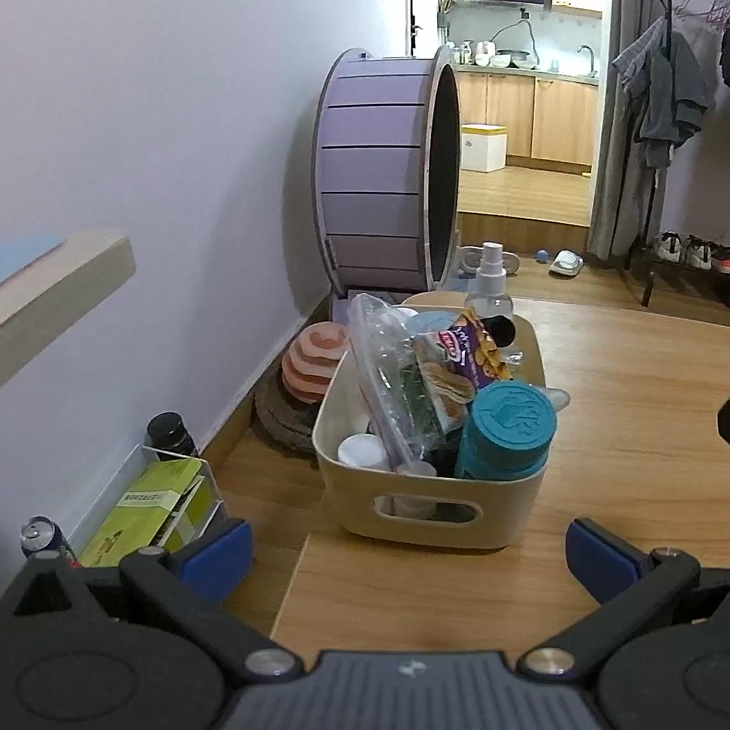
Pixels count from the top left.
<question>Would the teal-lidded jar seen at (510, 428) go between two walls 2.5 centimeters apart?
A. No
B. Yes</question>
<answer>A</answer>
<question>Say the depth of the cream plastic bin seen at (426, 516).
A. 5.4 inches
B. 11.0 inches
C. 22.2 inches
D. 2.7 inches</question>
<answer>B</answer>
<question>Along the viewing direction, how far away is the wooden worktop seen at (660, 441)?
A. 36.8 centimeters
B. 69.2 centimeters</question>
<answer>A</answer>
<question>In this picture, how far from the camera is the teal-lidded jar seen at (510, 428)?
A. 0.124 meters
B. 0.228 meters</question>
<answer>B</answer>
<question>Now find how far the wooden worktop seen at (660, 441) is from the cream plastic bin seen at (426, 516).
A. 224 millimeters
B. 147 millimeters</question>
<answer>A</answer>
